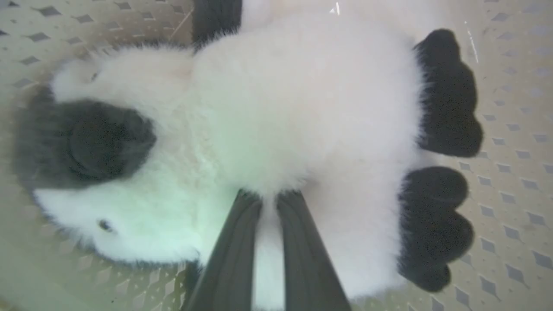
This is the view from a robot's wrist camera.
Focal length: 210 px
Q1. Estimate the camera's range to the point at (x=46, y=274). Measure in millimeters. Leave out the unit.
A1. 98

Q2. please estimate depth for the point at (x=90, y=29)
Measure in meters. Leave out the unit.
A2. 0.112

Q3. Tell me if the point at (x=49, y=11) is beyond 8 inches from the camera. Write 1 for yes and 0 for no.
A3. 0

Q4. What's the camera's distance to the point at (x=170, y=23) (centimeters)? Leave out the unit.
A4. 15.1

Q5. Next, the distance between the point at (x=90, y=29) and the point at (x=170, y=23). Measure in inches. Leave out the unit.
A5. 2.1

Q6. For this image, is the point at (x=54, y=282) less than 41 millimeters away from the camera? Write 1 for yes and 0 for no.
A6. 0

